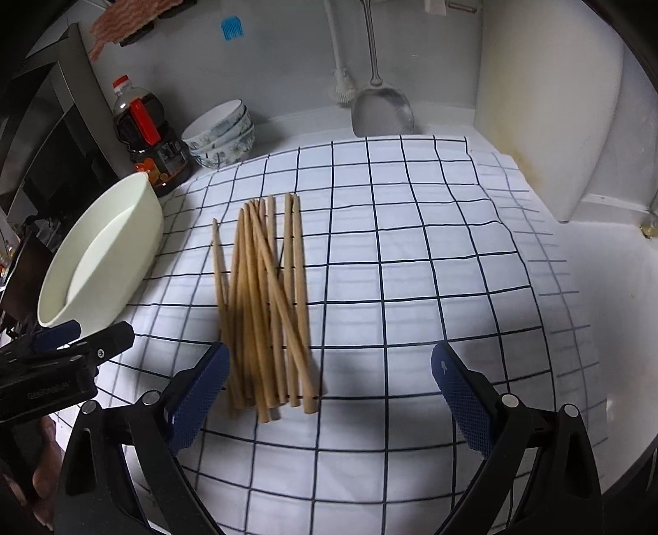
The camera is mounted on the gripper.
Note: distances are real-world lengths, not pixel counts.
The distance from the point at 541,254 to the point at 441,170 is 6 inches.
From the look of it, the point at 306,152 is 12 inches from the camera.
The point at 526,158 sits 10 inches from the camera.
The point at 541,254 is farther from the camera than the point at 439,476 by 3 inches.
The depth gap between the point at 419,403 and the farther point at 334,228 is 4 inches.
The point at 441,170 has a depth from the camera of 11 inches.
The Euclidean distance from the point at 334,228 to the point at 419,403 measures 7 inches.
